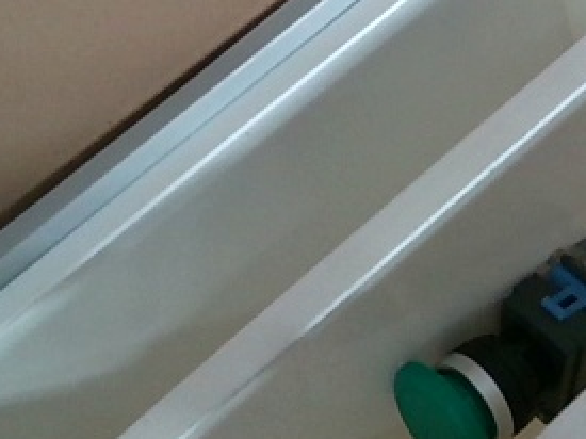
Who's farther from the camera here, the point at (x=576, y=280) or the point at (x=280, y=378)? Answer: the point at (x=576, y=280)
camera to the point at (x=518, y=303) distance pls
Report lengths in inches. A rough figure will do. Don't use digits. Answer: nine inches
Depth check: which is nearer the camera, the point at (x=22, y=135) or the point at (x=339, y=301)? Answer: the point at (x=339, y=301)
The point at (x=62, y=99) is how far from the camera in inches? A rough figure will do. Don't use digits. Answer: nine inches
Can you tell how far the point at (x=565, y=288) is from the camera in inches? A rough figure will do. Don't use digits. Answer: nine inches
